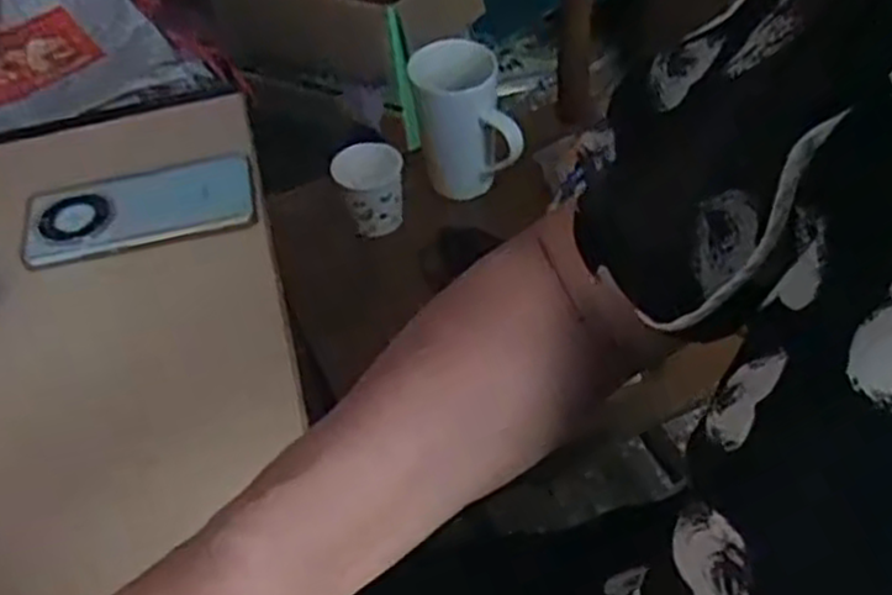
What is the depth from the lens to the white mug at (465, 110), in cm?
93.2
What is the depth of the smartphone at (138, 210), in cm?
68.7
